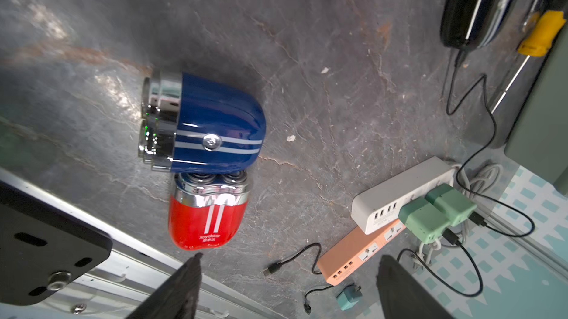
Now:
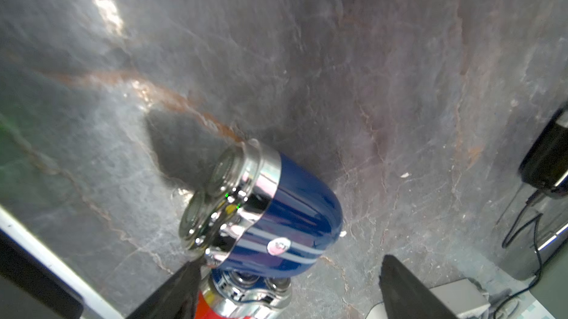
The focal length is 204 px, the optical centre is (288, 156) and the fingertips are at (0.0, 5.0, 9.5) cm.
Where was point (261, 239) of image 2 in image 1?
[192, 138]
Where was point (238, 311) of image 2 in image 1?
[207, 201]
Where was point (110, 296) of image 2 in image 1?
[126, 228]
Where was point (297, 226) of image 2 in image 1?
[219, 123]
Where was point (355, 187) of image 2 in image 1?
[283, 93]
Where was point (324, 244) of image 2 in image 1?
[257, 136]
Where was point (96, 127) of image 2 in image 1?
[46, 93]
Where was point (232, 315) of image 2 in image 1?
[204, 205]
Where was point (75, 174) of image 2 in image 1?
[50, 135]
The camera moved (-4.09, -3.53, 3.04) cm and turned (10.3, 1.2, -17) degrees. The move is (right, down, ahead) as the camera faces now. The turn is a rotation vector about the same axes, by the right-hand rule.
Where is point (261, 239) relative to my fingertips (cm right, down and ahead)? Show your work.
Same point in image 1: (192, 138)
Lens distortion: small
Without the rotation = (192, 138) rotated by (-10.3, -1.2, 17) degrees = (192, 146)
Shift in y = 146 - 239 = -93 px
Pixels from centre = 146 - 156 = -10 px
Depth = (focal length * move down - pixels from centre * move ahead) / shift = (204 * (-3.53) - (-10) * 3.04) / (-93) = (-720.12 - (-30.4)) / (-93) = -689.72 / (-93) = 7.4 cm
Right of the camera ~ -1.0 cm
Down from the camera ~ 2.8 cm
From the fingertips = (right, down, depth) - fingertips = (-1.0, 2.8, 7.4) - (0.0, 5.0, 9.5) = (-1.0, -2.2, -2.1) cm
Is that point where the fingertips would close? no
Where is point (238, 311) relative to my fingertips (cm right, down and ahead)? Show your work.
Same point in image 1: (207, 201)
Lens distortion: small
Without the rotation = (207, 201) rotated by (-10.3, -1.2, 17) degrees = (182, 213)
Shift in y = 213 - 311 = -98 px
Pixels from centre = 213 - 156 = 57 px
Depth = (focal length * move down - pixels from centre * move ahead) / shift = (204 * (-3.53) - 57 * 3.04) / (-98) = (-720.12 - 173.28) / (-98) = -893.4 / (-98) = 9.1 cm
Right of the camera ~ -2.2 cm
Down from the camera ~ 6.5 cm
From the fingertips = (right, down, depth) - fingertips = (-2.2, 6.5, 9.1) - (0.0, 5.0, 9.5) = (-2.2, 1.5, -0.4) cm
Is that point where the fingertips would close? maybe
